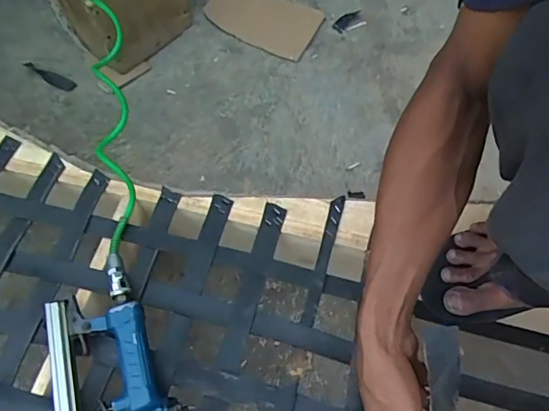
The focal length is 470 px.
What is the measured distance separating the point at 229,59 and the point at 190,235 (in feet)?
1.591

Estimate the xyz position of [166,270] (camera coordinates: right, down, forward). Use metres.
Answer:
(-0.133, 0.081, 0.582)

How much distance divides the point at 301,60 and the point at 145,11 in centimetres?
30.2

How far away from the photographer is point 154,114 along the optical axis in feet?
2.992

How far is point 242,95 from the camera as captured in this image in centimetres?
91.2

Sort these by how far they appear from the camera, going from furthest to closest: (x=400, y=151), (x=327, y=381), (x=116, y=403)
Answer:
(x=327, y=381), (x=116, y=403), (x=400, y=151)

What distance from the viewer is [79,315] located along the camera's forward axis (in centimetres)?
54.8

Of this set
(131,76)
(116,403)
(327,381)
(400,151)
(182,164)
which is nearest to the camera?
(400,151)

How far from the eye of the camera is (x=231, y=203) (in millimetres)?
629

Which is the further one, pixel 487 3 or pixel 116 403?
pixel 116 403

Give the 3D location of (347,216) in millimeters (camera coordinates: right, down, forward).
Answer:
(96, 14, 609)

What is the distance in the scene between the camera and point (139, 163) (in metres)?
0.858

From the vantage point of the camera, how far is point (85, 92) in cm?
94.6

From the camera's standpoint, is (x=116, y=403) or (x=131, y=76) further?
(x=131, y=76)

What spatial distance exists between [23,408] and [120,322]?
13.6cm

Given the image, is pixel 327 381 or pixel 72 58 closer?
pixel 327 381

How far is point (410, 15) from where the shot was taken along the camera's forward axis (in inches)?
39.34

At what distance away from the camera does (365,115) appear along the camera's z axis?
87.8 centimetres

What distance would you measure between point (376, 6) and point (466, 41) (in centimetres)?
75.2

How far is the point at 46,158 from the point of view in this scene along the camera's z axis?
67.9 cm

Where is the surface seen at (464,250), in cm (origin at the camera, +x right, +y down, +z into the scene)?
(23.0, 5.5, 55.5)

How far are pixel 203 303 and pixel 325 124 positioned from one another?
449 mm

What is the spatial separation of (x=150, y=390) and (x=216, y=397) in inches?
2.81
